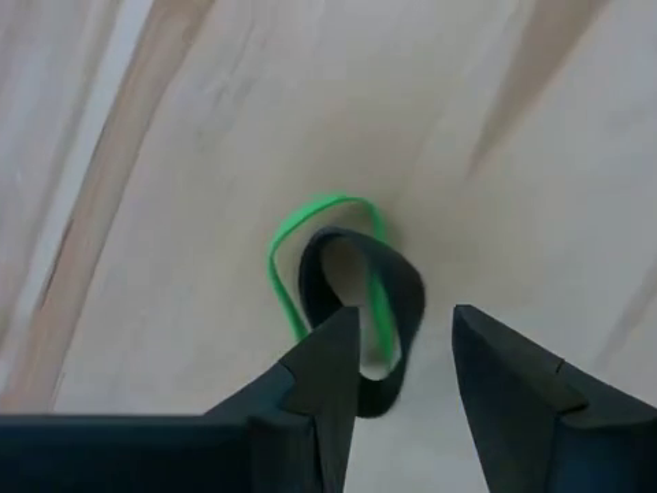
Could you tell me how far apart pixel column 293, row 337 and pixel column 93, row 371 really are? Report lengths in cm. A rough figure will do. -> 7 centimetres
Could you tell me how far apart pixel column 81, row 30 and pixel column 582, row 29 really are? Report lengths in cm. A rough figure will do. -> 15 centimetres
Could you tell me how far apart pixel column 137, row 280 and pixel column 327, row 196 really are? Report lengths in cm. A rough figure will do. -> 7 centimetres
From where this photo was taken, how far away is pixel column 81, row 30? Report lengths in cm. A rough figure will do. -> 13 centimetres
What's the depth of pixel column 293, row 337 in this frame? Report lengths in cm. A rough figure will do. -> 15 centimetres
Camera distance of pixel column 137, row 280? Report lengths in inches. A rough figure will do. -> 6 inches
